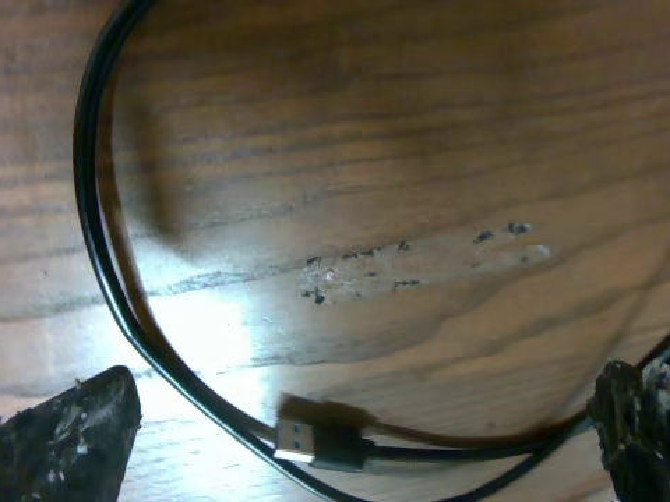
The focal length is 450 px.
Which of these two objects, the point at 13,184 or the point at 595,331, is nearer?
the point at 13,184

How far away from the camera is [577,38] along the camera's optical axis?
12.1 centimetres

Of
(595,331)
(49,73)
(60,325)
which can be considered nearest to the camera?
(49,73)

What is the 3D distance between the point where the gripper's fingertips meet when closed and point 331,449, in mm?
64

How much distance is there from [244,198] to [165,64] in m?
0.04

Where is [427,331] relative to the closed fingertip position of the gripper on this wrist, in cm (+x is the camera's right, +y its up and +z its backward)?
(2.6, 0.8, -5.4)

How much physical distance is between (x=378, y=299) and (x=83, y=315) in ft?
0.28

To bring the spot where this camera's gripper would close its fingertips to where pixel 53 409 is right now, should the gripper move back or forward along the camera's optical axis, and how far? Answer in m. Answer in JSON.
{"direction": "back", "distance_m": 0.018}

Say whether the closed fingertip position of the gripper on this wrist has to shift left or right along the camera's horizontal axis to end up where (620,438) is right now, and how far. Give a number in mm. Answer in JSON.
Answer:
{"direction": "right", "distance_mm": 50}

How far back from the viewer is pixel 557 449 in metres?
0.18

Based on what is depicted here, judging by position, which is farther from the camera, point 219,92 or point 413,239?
point 413,239

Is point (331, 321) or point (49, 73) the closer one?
point (49, 73)

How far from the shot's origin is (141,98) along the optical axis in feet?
0.37

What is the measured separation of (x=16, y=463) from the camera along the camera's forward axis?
65 millimetres

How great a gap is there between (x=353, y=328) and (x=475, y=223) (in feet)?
0.17

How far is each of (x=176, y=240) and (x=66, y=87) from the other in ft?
0.15

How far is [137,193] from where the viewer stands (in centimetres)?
12.1

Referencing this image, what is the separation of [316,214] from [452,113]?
0.05 meters

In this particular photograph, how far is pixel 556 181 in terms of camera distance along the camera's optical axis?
13.6cm

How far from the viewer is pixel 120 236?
124 millimetres

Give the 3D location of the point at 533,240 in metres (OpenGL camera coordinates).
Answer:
(0.064, 0.003, -0.142)

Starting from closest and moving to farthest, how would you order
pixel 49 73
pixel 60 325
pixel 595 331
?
pixel 49 73
pixel 60 325
pixel 595 331

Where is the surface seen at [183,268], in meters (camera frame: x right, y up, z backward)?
(-0.042, -0.005, -0.130)

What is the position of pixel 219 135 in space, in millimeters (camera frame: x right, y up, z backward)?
(-30, 30, -118)

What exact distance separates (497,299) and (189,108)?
110mm

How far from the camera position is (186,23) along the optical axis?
108 millimetres

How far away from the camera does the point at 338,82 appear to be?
0.384 feet
